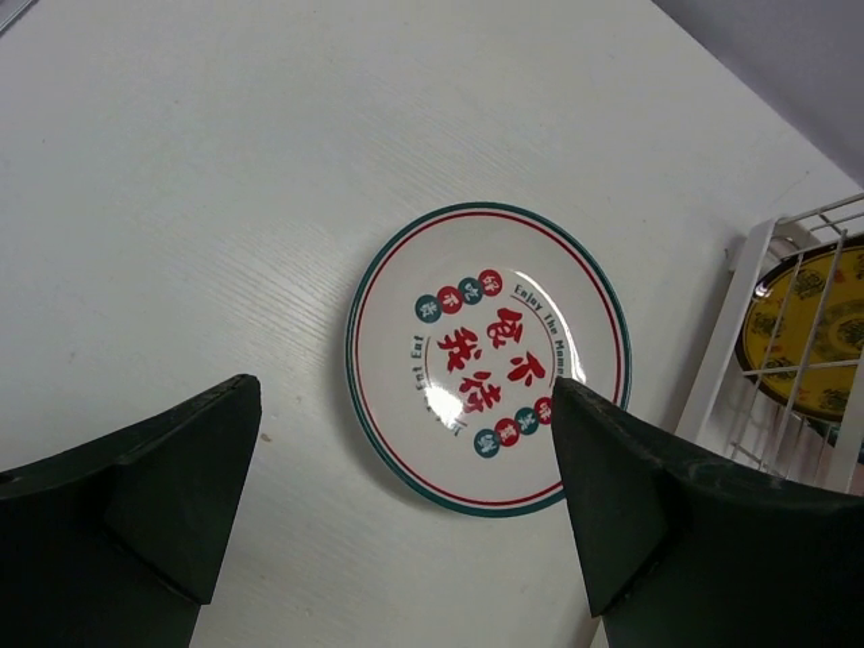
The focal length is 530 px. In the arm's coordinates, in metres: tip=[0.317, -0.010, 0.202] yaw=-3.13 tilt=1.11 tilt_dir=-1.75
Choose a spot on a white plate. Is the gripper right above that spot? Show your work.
White plate: at (481, 304)
Going straight down, the gripper lands at: (303, 411)
Gap right in the picture: about 0.111 m
Gap up in the picture: about 0.072 m
Picture right, in the arm's axes = (cos(yaw), sin(yaw)) = (cos(-3.13), sin(-3.13)) = (-1.000, -0.012)
Picture up, in the arm's axes = (-sin(yaw), cos(yaw)) = (0.012, -1.000)
Move = gap right * picture right + gap up * picture up = 0.111 * (-1.000, -0.012) + 0.072 * (0.012, -1.000) = (-0.110, -0.073) m
Goal = tip + move = (0.317, -0.010) + (-0.110, -0.073) = (0.207, -0.083) m
Distance to move = sqrt((-0.110)^2 + (-0.073)^2) = 0.132 m
Lined up (within 0.02 m)? 0.132 >= 0.02, so no
